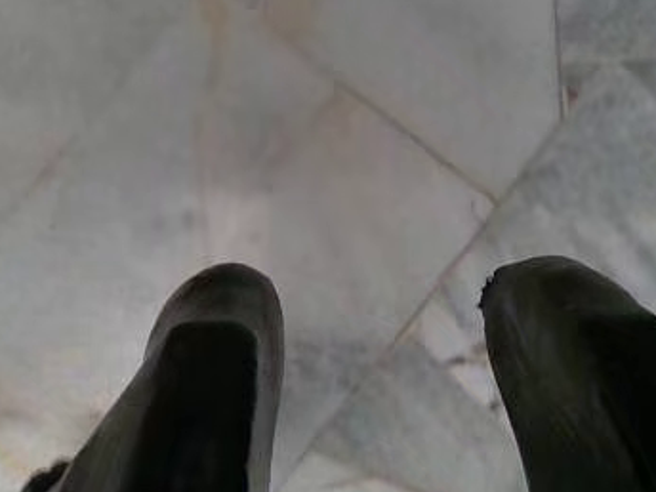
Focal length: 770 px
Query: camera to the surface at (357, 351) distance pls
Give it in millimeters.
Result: approximately 657 millimeters
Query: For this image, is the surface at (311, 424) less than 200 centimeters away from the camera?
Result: yes
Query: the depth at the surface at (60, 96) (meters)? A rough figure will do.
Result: approximately 0.64 meters
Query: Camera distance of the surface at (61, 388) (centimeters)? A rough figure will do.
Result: approximately 63 centimeters
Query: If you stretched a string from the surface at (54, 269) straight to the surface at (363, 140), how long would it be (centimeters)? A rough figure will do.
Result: approximately 28 centimeters
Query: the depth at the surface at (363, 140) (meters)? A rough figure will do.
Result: approximately 0.66 meters
